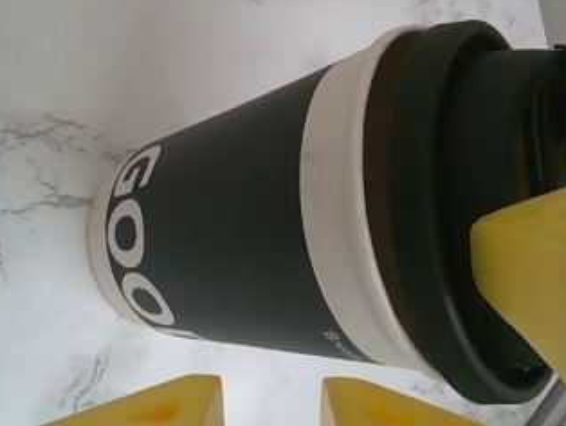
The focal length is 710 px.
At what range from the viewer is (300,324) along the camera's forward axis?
0.534 feet

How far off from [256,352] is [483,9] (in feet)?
1.107

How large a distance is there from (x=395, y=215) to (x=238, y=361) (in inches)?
5.71

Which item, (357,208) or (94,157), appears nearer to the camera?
(357,208)

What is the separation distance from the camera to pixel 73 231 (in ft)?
0.709

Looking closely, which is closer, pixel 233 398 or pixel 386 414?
pixel 386 414

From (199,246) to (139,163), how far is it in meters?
0.048

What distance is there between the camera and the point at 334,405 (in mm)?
82

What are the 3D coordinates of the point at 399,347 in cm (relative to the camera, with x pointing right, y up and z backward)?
(2.4, -2.8, -14.7)

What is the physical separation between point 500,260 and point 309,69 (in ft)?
0.697

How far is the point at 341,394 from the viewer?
85 millimetres

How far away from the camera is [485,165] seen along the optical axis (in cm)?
13.7

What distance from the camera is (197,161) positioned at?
183 mm

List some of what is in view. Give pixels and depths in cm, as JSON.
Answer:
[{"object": "lid", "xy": [460, 213], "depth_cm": 13.8}, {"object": "takeout coffee", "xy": [235, 240], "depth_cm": 16.5}]

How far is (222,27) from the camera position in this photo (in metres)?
0.280

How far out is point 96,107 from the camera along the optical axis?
227 millimetres

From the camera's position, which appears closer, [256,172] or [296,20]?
[256,172]

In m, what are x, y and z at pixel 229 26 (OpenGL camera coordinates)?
(-0.022, 0.076, -0.284)
